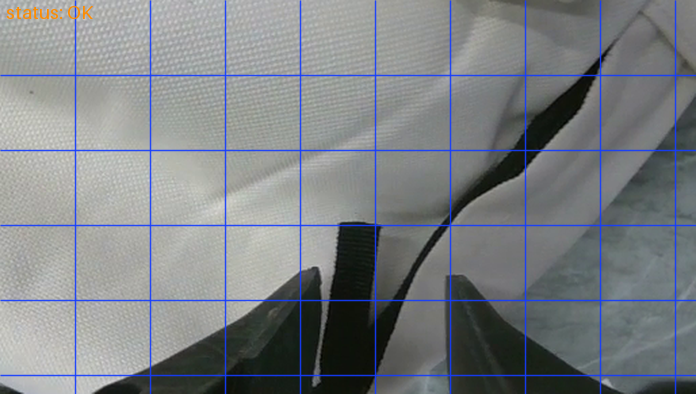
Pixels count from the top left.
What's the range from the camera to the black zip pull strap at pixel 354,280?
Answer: The depth is 15.7 cm.
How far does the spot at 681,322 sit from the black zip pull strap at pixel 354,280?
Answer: Looks like 18.8 cm.
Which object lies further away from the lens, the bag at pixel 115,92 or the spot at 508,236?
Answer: Farther: the spot at 508,236
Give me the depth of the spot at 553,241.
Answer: It's about 18.5 cm away.
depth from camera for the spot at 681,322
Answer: Depth: 25.8 cm.
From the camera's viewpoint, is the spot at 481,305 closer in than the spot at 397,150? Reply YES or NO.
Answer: YES
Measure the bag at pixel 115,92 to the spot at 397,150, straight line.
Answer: About 6.9 cm apart.
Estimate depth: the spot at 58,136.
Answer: Maybe 15.0 cm.
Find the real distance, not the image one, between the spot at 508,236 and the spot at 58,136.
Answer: Around 12.4 cm, point to point.
